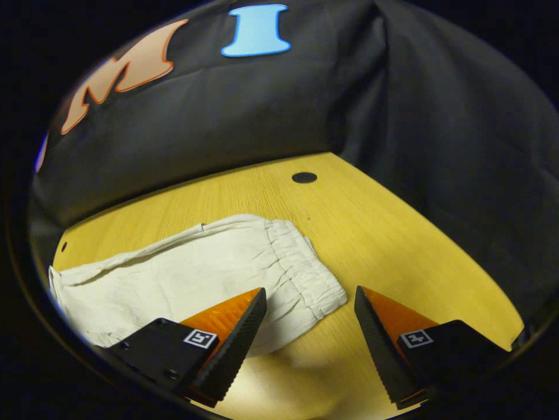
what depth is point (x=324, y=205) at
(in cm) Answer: 28
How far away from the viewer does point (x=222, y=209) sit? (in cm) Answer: 28
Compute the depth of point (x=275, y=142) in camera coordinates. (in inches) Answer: 16
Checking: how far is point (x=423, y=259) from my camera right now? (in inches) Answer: 6
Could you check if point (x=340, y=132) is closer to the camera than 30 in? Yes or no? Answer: yes
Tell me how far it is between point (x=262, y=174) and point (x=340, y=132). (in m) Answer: 0.27
